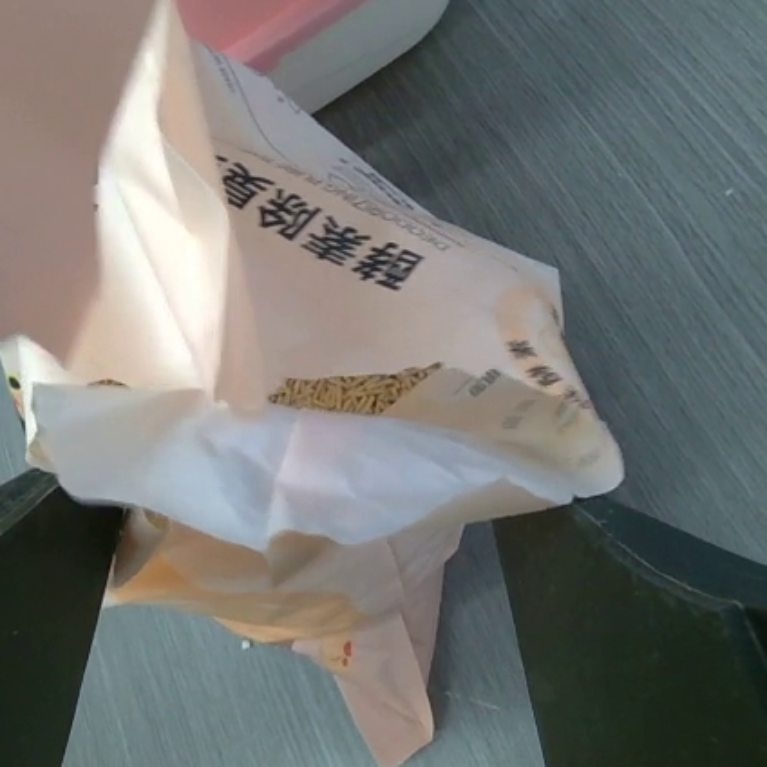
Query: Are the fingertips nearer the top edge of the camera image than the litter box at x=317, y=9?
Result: No
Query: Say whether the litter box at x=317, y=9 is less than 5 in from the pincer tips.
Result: No
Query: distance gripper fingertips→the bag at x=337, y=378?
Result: 4.9 cm
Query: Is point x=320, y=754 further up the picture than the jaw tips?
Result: No
